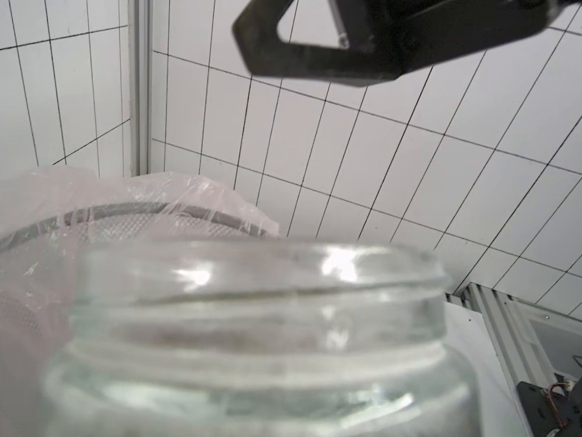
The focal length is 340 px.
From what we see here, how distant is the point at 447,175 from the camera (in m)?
0.628

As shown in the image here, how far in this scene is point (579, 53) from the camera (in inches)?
20.12

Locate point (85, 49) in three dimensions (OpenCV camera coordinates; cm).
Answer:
(-30.5, -23.4, 47.0)

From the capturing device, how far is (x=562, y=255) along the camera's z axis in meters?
0.672

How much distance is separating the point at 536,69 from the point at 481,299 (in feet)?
1.243

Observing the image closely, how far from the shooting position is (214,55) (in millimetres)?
581

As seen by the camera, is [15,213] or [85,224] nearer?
[15,213]

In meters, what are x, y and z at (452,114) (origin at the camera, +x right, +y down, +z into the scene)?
(0.248, -0.155, 0.576)

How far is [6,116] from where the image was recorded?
0.373 m

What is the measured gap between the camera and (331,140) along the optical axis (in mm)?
627

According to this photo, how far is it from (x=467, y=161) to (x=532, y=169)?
95 mm

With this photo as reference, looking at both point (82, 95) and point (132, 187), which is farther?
point (82, 95)

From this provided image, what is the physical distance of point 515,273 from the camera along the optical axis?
27.80 inches

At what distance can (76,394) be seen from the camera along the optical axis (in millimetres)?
46

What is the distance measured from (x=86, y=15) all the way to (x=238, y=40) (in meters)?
0.498

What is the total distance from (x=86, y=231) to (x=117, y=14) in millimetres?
461

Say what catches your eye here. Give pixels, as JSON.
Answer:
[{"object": "held jar", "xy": [263, 301]}]

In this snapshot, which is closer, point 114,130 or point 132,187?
point 132,187
